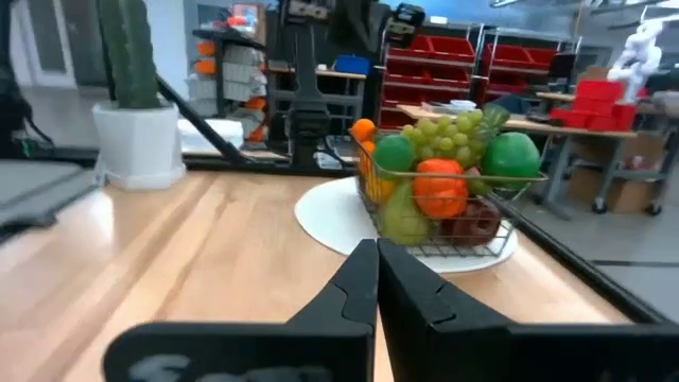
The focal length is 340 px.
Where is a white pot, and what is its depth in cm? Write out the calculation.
Position in the image: (140, 154)
Endpoints: (134, 109), (145, 189)
Size in the image = sqrt((145 - 134)^2 + (189 - 109)^2) = 81 px
Real size ≈ 13.9 cm
Distance from the camera = focal length * real size / size in the image = 340 * 13.9 / 81 = 58.3 cm
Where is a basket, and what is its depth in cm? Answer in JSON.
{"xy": [474, 233], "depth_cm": 46.3}
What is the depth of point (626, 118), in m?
2.580
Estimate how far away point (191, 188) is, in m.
0.615
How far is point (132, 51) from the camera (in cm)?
55.3
